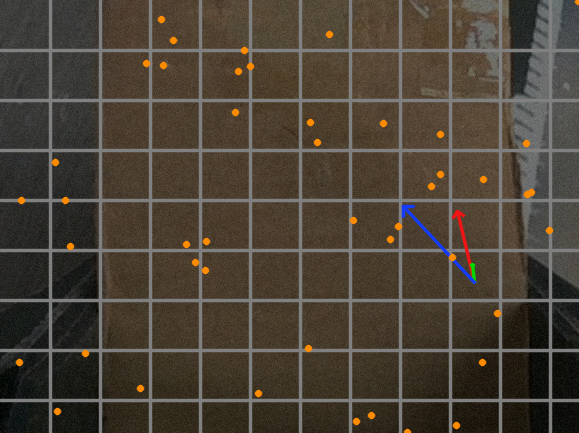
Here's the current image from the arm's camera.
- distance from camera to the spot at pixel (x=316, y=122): 10.6 cm
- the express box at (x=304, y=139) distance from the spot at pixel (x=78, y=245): 25.7 cm
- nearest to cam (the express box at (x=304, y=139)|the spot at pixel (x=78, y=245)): the express box at (x=304, y=139)
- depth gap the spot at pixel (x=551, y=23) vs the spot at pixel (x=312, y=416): 40.8 cm
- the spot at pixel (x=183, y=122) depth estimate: 10.5 cm
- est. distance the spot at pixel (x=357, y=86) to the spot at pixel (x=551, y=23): 45.8 cm
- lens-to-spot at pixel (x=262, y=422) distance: 10.4 cm
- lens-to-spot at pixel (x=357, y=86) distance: 10.6 cm
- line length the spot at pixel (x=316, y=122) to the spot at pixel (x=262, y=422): 4.2 cm
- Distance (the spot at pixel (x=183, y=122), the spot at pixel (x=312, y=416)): 4.4 cm
